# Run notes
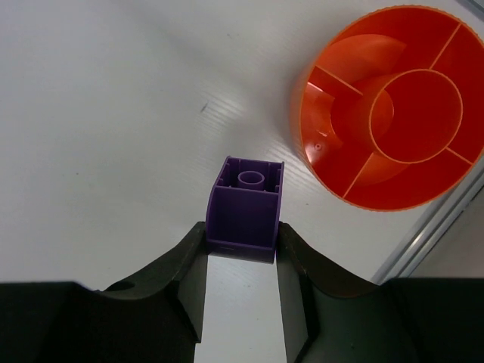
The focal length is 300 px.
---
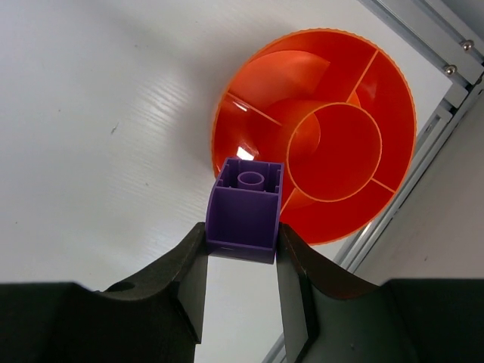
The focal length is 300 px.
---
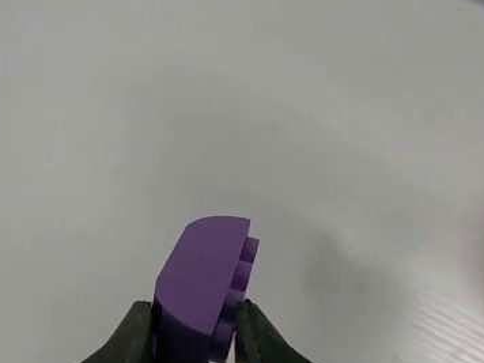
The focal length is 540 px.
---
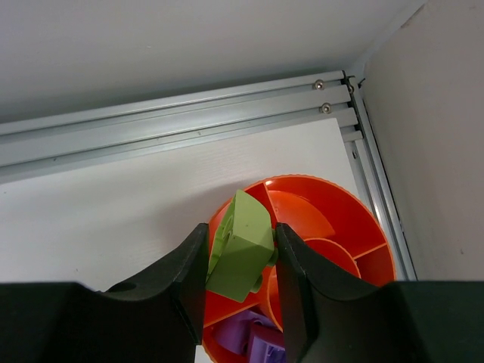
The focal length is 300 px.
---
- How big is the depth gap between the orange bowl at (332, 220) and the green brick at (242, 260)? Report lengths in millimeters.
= 141
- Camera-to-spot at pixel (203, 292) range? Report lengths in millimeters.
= 112
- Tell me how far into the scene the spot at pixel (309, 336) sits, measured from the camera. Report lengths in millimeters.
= 65
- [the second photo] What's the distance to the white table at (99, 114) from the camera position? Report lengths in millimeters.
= 259
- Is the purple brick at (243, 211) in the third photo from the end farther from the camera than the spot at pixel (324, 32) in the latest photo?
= No
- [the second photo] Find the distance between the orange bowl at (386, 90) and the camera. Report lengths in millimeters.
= 229
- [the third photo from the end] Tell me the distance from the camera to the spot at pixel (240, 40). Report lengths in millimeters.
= 262
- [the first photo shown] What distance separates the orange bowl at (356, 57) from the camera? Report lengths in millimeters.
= 270
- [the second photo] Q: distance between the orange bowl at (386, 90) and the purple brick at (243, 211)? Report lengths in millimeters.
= 166
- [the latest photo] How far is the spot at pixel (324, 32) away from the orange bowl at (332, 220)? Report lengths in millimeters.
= 191
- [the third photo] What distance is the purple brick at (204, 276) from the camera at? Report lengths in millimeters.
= 139
